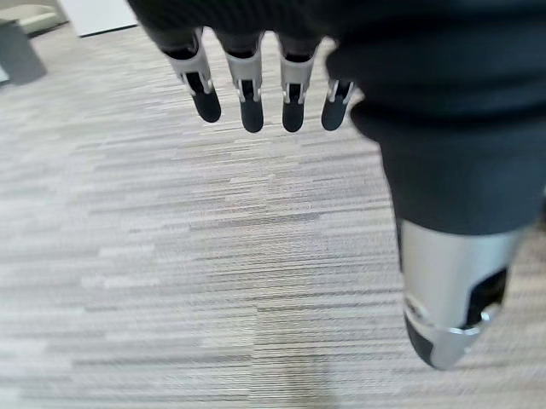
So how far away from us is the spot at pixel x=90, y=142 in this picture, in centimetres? 110.9 centimetres
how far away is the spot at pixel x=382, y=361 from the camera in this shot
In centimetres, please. 54.2 centimetres
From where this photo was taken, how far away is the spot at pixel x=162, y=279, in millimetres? 736 millimetres
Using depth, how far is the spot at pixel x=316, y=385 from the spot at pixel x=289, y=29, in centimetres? 59.3 centimetres
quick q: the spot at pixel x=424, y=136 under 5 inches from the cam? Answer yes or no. yes
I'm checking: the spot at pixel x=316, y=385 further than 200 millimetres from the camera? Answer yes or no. yes
